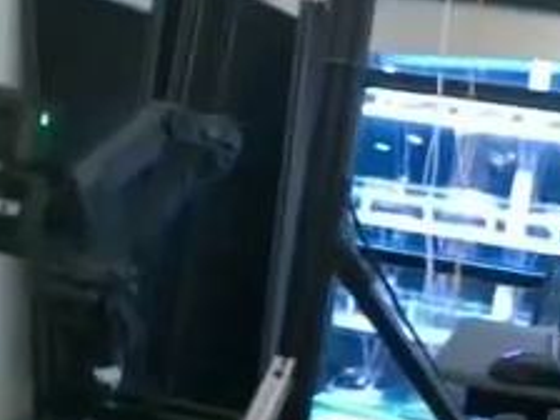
(1) Checking: how far is the point at [488, 36] from my camera right now (metres)? Reply in plain English.
Solution: The point at [488, 36] appears at a camera distance of 3.02 m.
(2) Depth estimate for the point at [503, 23], please. [metres] Reply in plain English.
Solution: The camera is separated from the point at [503, 23] by 2.99 m.
(3) Does the point at [253, 51] appear deeper in the image than the point at [463, 251]?
Solution: No
(4) What's the straight distance from the point at [488, 36] over to the point at [483, 58] (metres)? Reply in plain English.
Solution: As the crow flies, the point at [488, 36] to the point at [483, 58] is 0.08 m.
(5) Which lies at the greater depth: the point at [528, 406] or the point at [536, 68]? Reply in plain English.
Solution: Between the point at [528, 406] and the point at [536, 68], the greater distance from the camera belongs to the point at [536, 68].
(6) Distance between the point at [528, 406] and the point at [536, 68] please
[metres] Reply in plain English.
Solution: Between the point at [528, 406] and the point at [536, 68], the distance is 2.17 m.
